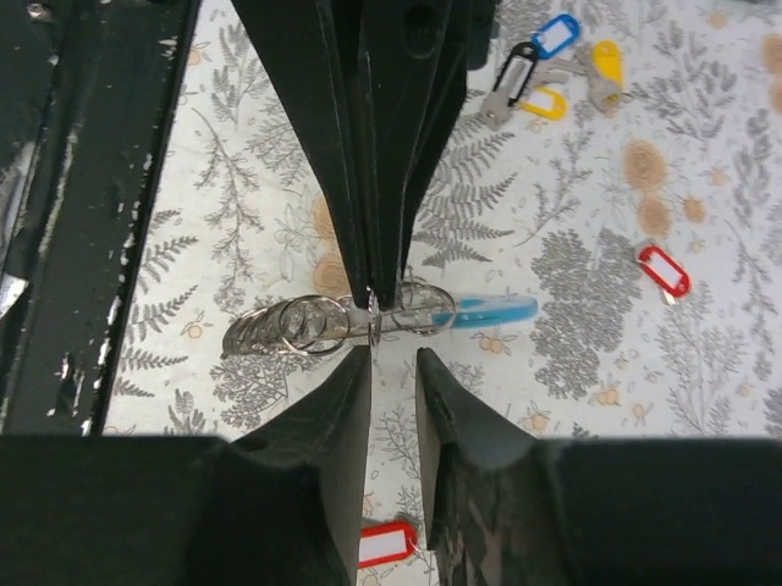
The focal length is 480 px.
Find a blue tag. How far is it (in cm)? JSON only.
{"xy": [560, 33], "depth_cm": 35.9}
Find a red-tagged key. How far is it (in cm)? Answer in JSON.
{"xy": [386, 542], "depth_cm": 29.7}
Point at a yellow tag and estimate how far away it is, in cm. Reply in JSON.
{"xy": [606, 55], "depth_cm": 36.7}
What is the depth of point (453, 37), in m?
0.13
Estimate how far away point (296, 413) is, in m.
0.09
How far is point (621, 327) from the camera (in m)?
0.35
